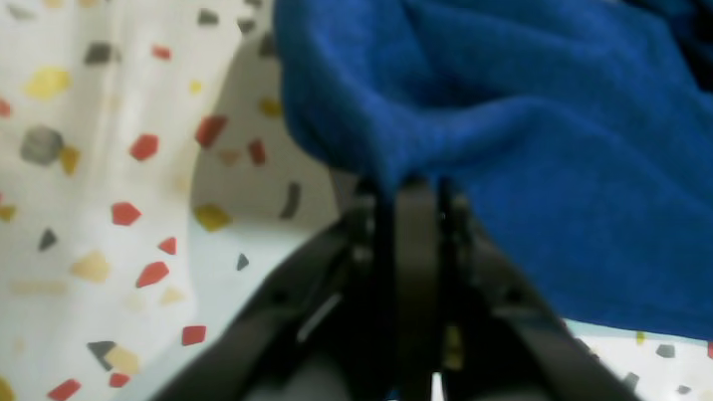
Tell me how far it is between the t-shirt at <652, 159> and point <180, 101>. Give it in centimetres. A rough figure will do. Approximately 19 cm.
Work out how far the t-shirt at <652, 159> is from the camera's viewpoint. Give it in centimetres. A rough figure will do. Approximately 21 cm.
Tell me: point <180, 101> or point <302, 296>, which is nearer the camera? Point <302, 296>.
Report the point-to-point distance between point <615, 184> and point <708, 261>. Give it in centimetres. A rough figure will do. Approximately 6 cm.
Point <708, 261> is how far from the camera, in centimetres? A rough figure will do. Approximately 22 cm.
I'd like the distance from the camera to point <34, 171>. Give it in centimetres. A rough figure will do. Approximately 20 cm.
